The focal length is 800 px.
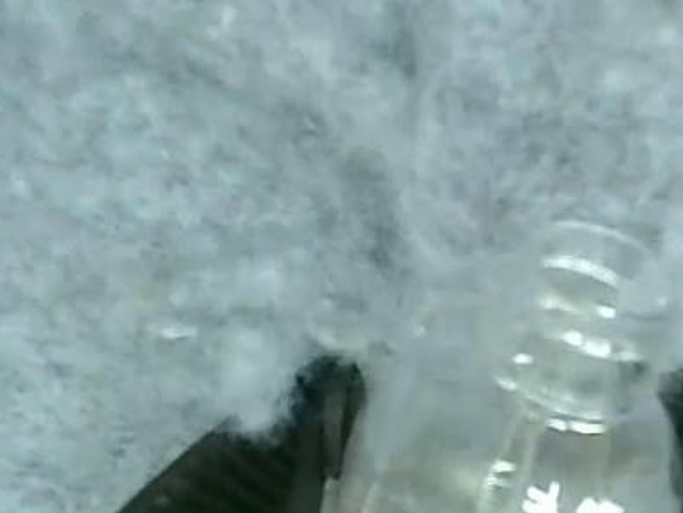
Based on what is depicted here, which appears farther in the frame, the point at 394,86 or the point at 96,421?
the point at 96,421

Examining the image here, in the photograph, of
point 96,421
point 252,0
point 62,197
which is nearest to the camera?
point 252,0

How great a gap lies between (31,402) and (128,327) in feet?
0.080

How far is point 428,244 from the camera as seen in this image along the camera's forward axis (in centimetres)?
10.8

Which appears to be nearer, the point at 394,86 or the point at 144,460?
the point at 394,86

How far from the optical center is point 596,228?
0.334 ft

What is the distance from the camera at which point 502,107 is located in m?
0.095

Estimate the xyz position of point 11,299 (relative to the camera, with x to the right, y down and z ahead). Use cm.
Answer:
(-4.8, 0.6, 12.6)

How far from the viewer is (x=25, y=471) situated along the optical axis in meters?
0.145

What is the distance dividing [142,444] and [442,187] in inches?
2.74

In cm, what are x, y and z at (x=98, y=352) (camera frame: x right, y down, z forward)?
(-3.7, 1.5, 12.9)

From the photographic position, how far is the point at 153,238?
0.380ft

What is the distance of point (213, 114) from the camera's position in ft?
0.340

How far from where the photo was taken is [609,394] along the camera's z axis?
0.109 metres

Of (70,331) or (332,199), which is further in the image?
(70,331)

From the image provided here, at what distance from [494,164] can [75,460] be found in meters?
0.089

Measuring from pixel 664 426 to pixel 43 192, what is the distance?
0.092 meters

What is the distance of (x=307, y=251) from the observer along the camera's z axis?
112 mm

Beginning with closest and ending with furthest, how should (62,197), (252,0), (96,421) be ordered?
(252,0)
(62,197)
(96,421)

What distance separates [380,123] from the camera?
10.0 cm

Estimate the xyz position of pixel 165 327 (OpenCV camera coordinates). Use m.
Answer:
(-0.026, 0.010, 0.124)

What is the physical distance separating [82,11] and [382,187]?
0.137 ft

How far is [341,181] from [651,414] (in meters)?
0.054
